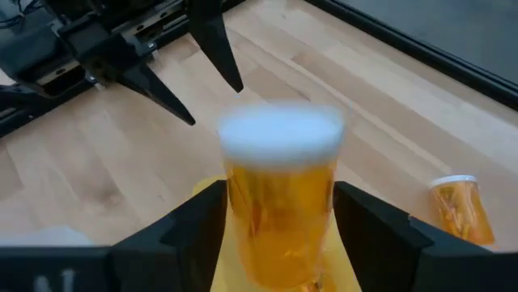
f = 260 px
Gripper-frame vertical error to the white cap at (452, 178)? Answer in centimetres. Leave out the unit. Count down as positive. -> 8.0
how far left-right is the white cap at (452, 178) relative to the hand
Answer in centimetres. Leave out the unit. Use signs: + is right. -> 20.5
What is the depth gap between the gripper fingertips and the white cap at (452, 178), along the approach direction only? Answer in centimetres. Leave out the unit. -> 16.2
